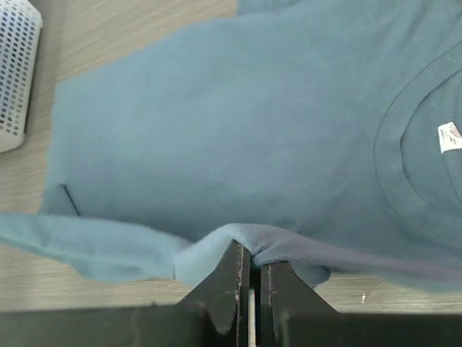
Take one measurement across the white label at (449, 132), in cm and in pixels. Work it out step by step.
Physical size ≈ 2.3 cm
Endpoints: (447, 124), (454, 148)
Apparent size = sqrt((454 - 447)^2 + (148 - 124)^2) = 25 px
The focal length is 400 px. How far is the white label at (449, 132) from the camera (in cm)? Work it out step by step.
Depth = focal length * physical size / apparent size = 400 * 2.3 / 25 = 36.8 cm
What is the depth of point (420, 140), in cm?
36.3
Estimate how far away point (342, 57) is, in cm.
41.9
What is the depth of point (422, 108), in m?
0.368
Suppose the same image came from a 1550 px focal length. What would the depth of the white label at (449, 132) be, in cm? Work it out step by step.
Depth = focal length * physical size / apparent size = 1550 * 2.3 / 25 = 142.6 cm
